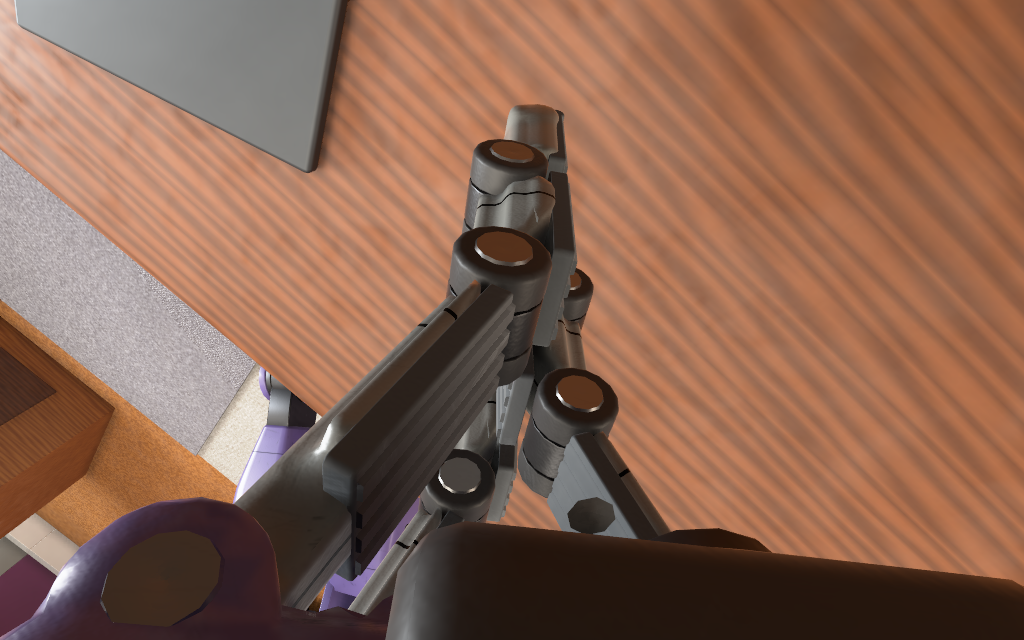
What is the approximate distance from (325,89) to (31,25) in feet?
0.692

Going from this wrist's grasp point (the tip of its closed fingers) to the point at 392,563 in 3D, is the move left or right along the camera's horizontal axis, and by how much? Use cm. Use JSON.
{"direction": "left", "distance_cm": 2.4}

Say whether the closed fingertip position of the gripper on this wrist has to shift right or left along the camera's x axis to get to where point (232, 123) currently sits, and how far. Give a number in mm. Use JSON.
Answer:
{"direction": "left", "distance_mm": 174}

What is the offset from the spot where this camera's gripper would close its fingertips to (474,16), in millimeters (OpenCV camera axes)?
(-21, -142, 150)

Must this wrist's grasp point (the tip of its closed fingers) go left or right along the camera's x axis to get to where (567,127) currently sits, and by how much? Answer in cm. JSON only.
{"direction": "right", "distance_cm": 2.8}

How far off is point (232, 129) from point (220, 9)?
0.219ft

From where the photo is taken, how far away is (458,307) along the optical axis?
76 mm

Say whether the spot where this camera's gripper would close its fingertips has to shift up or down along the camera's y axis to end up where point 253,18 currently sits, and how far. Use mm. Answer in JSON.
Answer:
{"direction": "up", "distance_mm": 154}

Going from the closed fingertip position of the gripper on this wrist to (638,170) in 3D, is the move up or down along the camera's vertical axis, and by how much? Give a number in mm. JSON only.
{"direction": "up", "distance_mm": 66}

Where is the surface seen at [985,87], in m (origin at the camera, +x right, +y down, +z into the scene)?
(0.202, -0.099, 0.253)

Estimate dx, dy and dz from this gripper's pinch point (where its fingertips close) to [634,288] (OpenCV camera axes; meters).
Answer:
(0.070, -0.005, 0.194)

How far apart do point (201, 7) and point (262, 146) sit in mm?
79

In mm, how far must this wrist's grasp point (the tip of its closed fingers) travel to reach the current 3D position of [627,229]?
193

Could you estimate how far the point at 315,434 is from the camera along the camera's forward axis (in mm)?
62

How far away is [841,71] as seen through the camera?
10.50 inches

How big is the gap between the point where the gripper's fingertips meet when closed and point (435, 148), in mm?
215

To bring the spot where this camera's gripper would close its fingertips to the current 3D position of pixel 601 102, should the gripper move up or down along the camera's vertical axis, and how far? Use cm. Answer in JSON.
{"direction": "up", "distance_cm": 9.8}

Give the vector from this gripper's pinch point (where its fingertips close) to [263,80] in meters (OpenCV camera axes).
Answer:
(-0.146, -0.126, 0.192)

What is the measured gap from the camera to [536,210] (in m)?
0.100

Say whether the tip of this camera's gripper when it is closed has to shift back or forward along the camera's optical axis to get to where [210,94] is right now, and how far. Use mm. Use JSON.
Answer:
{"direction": "forward", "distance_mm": 207}
